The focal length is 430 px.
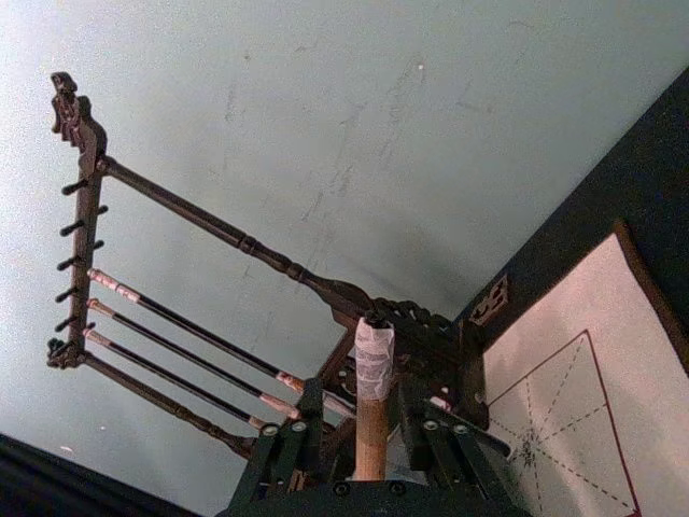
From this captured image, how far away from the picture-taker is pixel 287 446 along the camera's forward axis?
131 millimetres

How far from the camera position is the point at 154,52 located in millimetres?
367

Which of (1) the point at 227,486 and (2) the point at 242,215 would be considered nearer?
(2) the point at 242,215

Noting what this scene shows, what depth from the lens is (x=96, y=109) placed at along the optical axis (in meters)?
0.413

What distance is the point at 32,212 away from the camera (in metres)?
0.519

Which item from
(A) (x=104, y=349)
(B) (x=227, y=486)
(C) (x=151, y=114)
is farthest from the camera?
(B) (x=227, y=486)

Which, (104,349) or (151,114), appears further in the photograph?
(104,349)

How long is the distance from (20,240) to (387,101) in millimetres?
518

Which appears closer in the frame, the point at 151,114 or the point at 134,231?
the point at 151,114

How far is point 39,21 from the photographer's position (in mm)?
378

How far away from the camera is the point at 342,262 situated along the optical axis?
44.5 centimetres

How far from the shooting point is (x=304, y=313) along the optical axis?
502 mm

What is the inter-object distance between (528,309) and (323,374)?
0.174 meters

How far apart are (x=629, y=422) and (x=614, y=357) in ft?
0.117

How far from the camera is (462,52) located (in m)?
0.309

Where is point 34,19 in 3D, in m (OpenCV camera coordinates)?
(-0.275, -0.215, 0.378)

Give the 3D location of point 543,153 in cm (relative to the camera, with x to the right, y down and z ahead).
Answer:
(15.9, -8.3, 33.2)

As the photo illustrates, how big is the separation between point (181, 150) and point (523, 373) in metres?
0.360

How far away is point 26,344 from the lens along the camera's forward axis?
699mm

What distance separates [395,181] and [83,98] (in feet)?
0.811

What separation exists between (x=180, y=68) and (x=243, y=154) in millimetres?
90

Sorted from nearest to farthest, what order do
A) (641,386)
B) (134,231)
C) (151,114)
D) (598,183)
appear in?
(641,386) < (598,183) < (151,114) < (134,231)

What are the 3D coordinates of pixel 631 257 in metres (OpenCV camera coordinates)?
(0.155, -0.001, 0.225)
